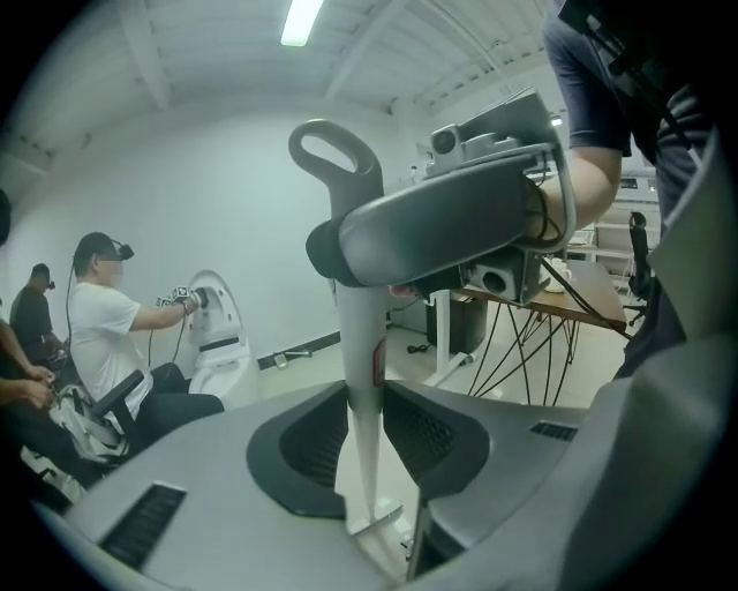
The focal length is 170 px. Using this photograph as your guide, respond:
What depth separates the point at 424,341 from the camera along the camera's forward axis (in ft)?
5.310

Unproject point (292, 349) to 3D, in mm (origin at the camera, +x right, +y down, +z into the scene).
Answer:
(-689, 575, 1571)

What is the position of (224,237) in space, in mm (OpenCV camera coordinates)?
(-1129, -428, 1161)

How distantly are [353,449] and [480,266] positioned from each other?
1042 mm

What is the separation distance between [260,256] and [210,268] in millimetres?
428

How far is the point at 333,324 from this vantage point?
1769mm

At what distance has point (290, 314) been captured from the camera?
152.6 cm

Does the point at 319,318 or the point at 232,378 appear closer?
the point at 232,378

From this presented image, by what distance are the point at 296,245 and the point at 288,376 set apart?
3.788 ft

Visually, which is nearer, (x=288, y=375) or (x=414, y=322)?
(x=288, y=375)

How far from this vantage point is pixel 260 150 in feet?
3.804

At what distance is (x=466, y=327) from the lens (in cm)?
116.7

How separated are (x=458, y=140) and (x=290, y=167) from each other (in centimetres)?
174.9

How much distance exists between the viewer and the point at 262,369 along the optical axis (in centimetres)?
143.9

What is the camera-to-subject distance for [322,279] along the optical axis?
163.3 cm

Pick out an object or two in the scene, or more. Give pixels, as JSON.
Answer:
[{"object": "white handle", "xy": [358, 345]}]

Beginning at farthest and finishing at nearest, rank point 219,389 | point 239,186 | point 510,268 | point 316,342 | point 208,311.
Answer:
1. point 316,342
2. point 239,186
3. point 208,311
4. point 219,389
5. point 510,268

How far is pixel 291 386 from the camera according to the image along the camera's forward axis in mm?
1233
